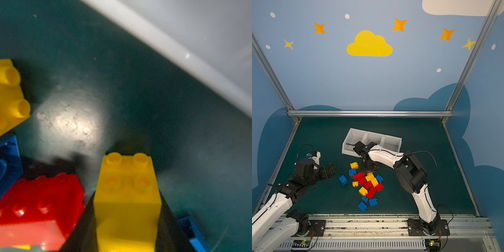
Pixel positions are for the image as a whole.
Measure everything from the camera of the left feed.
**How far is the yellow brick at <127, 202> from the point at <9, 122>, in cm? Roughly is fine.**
7

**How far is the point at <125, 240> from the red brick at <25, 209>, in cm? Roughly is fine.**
6

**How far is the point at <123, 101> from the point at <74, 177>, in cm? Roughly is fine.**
6

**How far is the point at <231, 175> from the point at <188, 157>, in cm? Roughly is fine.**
4

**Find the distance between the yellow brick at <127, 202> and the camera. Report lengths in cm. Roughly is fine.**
7

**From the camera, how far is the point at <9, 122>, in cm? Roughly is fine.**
7

